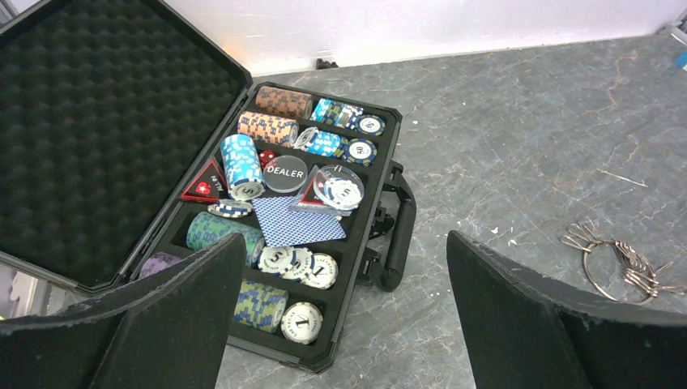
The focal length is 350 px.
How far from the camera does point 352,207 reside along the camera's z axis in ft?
1.256

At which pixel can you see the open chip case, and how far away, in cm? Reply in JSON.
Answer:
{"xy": [105, 121], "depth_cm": 37.1}

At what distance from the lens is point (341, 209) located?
0.380 meters

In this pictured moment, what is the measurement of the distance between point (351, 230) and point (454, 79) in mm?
375

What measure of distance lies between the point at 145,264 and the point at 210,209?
0.077 metres

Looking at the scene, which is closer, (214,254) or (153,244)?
(214,254)

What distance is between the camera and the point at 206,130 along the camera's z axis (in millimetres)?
443

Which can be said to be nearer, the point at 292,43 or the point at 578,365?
the point at 578,365

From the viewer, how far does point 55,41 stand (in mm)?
357

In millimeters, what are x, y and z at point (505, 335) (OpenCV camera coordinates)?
(43, 38, 94)

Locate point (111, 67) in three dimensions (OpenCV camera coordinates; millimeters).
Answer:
(-266, -143, 388)

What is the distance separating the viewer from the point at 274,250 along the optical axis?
14.22 inches

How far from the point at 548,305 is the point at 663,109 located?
0.737m

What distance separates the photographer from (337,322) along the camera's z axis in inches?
12.47

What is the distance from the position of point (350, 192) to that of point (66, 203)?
0.276 metres

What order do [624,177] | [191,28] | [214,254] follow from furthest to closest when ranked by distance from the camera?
[624,177], [191,28], [214,254]

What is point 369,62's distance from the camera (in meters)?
0.617

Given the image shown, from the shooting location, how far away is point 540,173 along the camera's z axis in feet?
1.639
